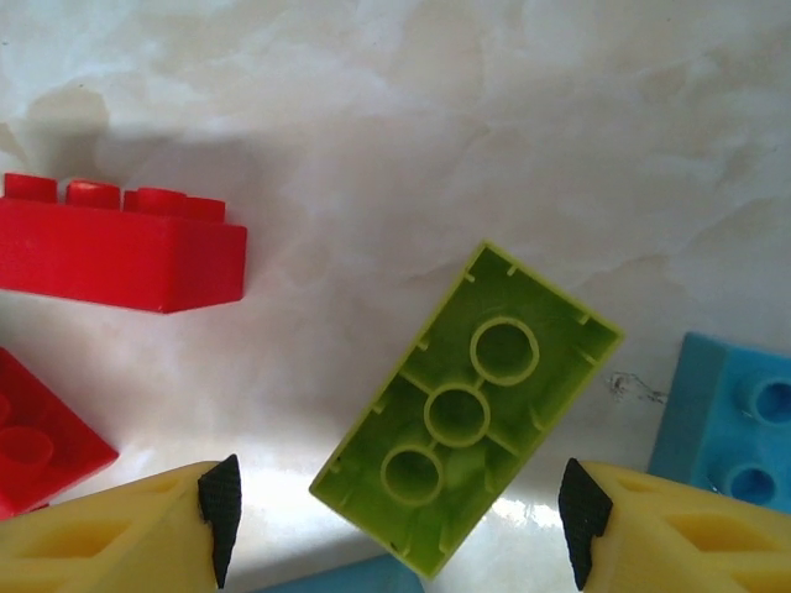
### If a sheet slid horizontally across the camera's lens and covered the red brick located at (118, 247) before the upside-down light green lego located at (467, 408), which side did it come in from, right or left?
left

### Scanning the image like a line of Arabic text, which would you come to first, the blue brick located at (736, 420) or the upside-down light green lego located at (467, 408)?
the blue brick

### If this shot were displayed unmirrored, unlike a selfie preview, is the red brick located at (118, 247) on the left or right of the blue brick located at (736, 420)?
left

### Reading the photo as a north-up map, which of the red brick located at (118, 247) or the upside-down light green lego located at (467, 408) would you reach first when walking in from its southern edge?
the upside-down light green lego

